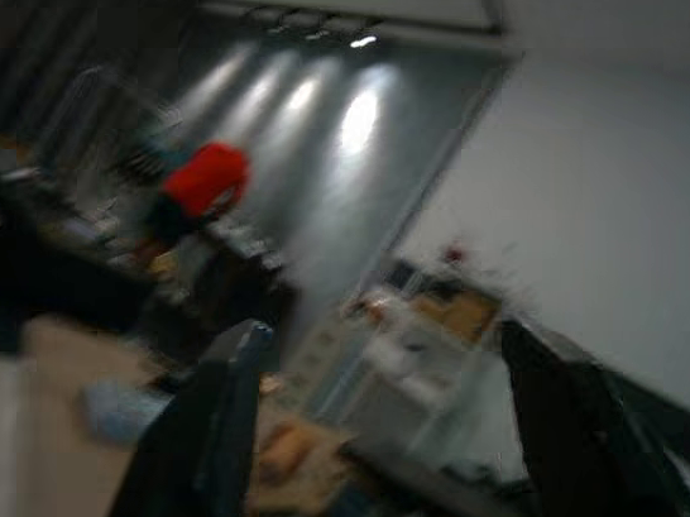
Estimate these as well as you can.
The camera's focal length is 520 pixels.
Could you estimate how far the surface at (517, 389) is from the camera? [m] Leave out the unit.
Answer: 0.097
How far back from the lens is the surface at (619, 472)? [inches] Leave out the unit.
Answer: 2.6
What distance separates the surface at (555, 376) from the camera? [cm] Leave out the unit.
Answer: 8.3
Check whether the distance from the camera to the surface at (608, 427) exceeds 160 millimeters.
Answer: No
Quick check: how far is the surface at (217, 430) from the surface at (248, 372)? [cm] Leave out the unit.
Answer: 1.5
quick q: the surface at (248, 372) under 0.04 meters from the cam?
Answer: No
